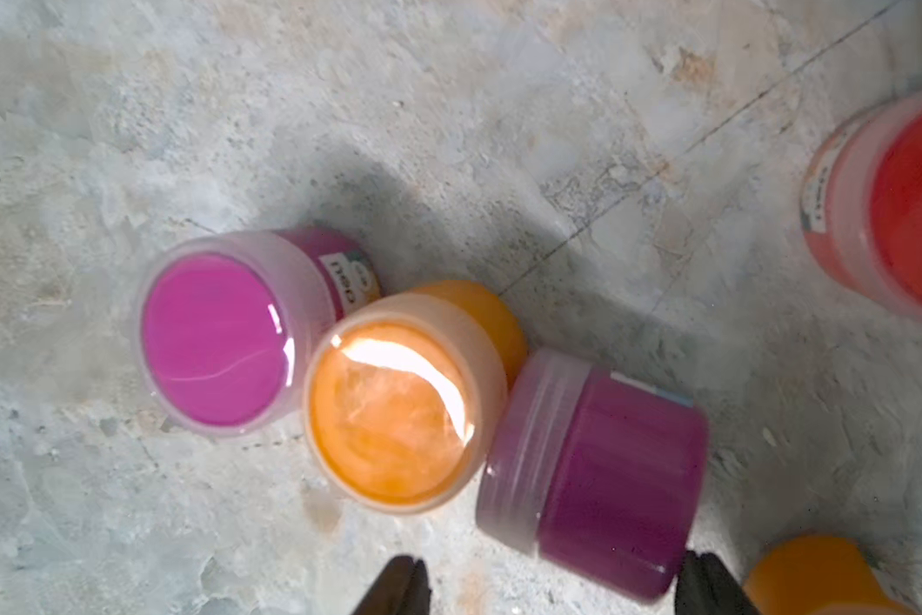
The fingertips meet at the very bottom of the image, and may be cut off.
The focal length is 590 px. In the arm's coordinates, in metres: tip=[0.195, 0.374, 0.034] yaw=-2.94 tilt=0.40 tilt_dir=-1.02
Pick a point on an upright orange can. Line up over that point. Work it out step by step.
Upright orange can: at (391, 415)
Where the gripper would land: (544, 577)
Error right in the image ~ -0.026 m
Error up in the image ~ 0.025 m
Image right, in the arm's axes = (cos(yaw), sin(yaw)) = (cos(-2.94), sin(-2.94)) = (-0.980, -0.200)
Image up, in the arm's axes = (-sin(yaw), cos(yaw)) = (0.200, -0.980)
Move = error right * image right + error up * image up = -0.026 * (-0.980, -0.200) + 0.025 * (0.200, -0.980) = (0.030, -0.019) m
Target = tip + move = (0.195, 0.374) + (0.030, -0.019) = (0.225, 0.355) m
Distance to move = sqrt(0.030**2 + (-0.019)**2) = 0.036 m
Lined up already (within 0.02 m)? 0.036 >= 0.02, so no
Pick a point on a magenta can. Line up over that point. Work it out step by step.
Magenta can: at (595, 474)
Where the gripper would land: (544, 577)
Error right in the image ~ 0.009 m
Error up in the image ~ 0.018 m
Image right, in the arm's axes = (cos(yaw), sin(yaw)) = (cos(-2.94), sin(-2.94)) = (-0.980, -0.200)
Image up, in the arm's axes = (-sin(yaw), cos(yaw)) = (0.200, -0.980)
Move = error right * image right + error up * image up = 0.009 * (-0.980, -0.200) + 0.018 * (0.200, -0.980) = (-0.005, -0.019) m
Target = tip + move = (0.195, 0.374) + (-0.005, -0.019) = (0.190, 0.355) m
Distance to move = sqrt((-0.005)**2 + (-0.019)**2) = 0.01965 m
Lined up already (within 0.02 m)? 0.01965 < 0.02, so yes
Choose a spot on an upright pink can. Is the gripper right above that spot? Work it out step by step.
Upright pink can: at (221, 339)
Where the gripper would land: (544, 577)
Error right in the image ~ -0.056 m
Error up in the image ~ 0.035 m
Image right, in the arm's axes = (cos(yaw), sin(yaw)) = (cos(-2.94), sin(-2.94)) = (-0.980, -0.200)
Image up, in the arm's axes = (-sin(yaw), cos(yaw)) = (0.200, -0.980)
Move = error right * image right + error up * image up = -0.056 * (-0.980, -0.200) + 0.035 * (0.200, -0.980) = (0.062, -0.023) m
Target = tip + move = (0.195, 0.374) + (0.062, -0.023) = (0.257, 0.351) m
Distance to move = sqrt(0.062**2 + (-0.023)**2) = 0.066 m
Lined up (within 0.02 m)? 0.066 >= 0.02, so no
